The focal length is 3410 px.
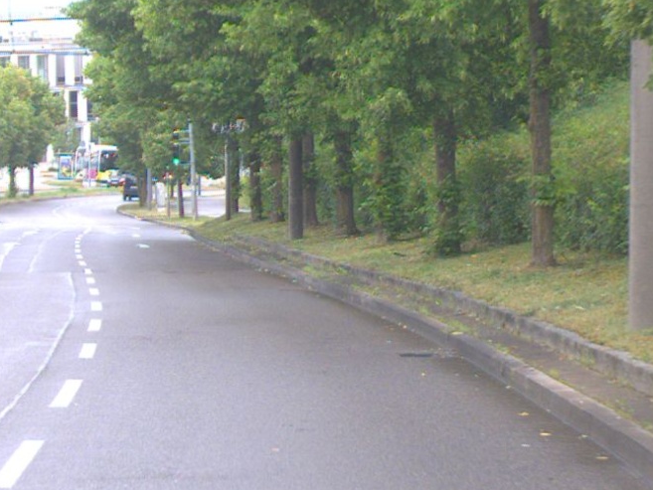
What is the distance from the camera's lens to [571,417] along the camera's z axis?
22.1m

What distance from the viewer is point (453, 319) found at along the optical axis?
113ft

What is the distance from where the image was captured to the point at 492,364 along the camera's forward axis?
92.6 feet

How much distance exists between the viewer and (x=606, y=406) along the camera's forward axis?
70.0 ft

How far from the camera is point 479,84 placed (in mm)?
44576

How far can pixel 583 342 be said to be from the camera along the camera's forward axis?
2685cm

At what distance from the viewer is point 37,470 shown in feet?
57.8

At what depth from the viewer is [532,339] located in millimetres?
29383

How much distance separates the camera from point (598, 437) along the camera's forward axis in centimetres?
2010
